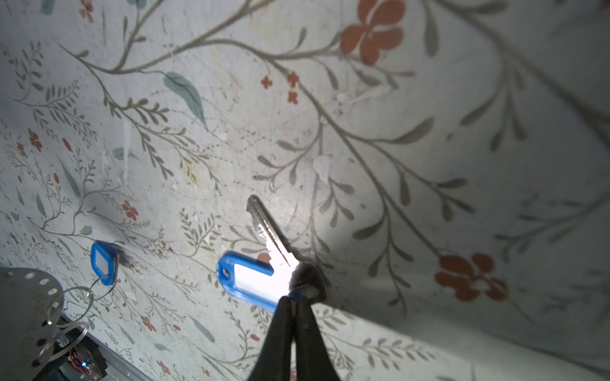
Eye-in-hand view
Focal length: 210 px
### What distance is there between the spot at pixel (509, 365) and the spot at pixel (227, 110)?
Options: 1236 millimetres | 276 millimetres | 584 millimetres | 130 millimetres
130 millimetres

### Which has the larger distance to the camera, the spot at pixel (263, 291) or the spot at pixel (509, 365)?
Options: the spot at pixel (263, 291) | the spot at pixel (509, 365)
the spot at pixel (263, 291)

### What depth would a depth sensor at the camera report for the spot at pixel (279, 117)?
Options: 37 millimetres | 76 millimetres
76 millimetres

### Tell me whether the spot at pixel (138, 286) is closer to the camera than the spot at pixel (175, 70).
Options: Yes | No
No

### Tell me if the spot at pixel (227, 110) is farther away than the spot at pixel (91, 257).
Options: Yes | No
No

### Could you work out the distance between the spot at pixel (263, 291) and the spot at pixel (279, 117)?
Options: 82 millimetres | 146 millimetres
82 millimetres

